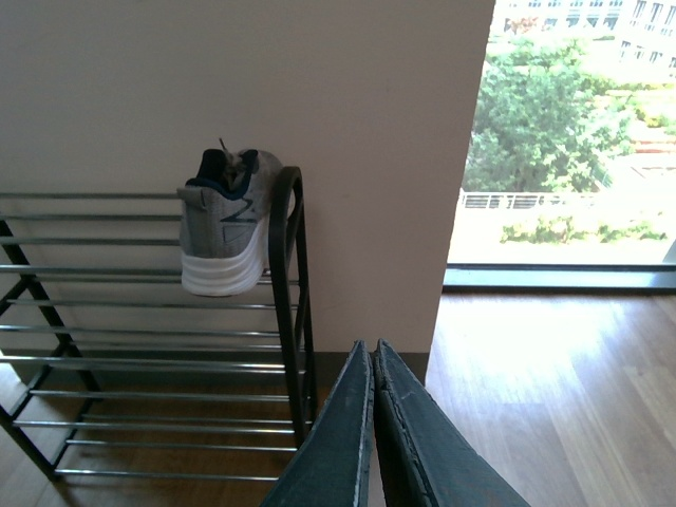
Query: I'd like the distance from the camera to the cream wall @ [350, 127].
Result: 56.7 cm
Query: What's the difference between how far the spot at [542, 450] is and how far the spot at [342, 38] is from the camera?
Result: 32.7 cm
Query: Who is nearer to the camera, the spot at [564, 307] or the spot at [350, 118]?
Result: the spot at [350, 118]
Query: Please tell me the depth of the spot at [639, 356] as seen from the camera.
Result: 102.7 cm
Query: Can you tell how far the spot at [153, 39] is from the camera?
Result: 50.4 cm
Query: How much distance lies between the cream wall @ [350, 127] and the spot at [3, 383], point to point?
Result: 97.0 cm
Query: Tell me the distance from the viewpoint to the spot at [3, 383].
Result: 93.8 cm
